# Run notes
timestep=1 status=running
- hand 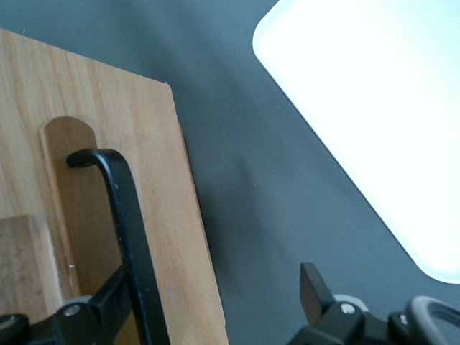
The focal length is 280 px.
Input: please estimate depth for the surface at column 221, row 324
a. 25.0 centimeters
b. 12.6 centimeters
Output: a. 25.0 centimeters
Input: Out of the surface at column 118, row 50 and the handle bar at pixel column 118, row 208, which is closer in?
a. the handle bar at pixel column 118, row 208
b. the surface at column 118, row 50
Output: a. the handle bar at pixel column 118, row 208
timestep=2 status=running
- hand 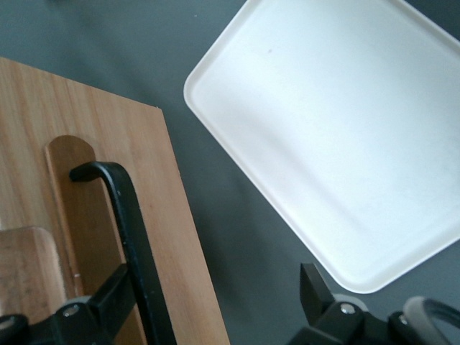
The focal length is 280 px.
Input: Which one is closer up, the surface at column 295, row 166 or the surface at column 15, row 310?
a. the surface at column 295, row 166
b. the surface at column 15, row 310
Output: b. the surface at column 15, row 310
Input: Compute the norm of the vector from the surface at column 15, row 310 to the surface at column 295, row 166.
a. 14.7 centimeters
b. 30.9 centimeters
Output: b. 30.9 centimeters
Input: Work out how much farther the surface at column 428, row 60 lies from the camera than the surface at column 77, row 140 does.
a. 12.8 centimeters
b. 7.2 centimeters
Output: a. 12.8 centimeters
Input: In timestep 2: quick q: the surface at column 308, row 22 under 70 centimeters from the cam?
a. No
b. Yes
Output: b. Yes
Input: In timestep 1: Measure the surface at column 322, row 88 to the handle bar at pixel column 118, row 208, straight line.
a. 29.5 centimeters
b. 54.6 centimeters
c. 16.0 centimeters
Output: a. 29.5 centimeters
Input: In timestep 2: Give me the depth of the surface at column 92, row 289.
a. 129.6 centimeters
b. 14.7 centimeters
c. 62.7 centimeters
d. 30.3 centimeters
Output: b. 14.7 centimeters
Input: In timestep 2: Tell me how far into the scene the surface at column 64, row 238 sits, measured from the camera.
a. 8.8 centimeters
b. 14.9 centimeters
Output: b. 14.9 centimeters
